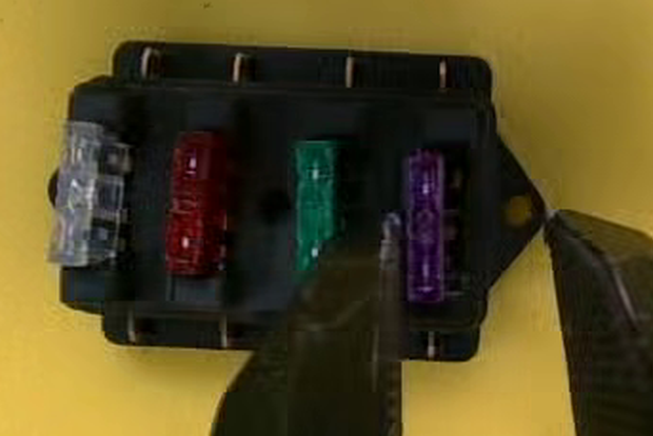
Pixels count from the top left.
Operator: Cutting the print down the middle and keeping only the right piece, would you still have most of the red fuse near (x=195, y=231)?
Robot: No
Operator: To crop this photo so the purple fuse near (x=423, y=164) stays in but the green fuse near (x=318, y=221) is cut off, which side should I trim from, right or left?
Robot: Left
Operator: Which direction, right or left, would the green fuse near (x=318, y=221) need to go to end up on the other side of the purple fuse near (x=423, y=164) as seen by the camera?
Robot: Right
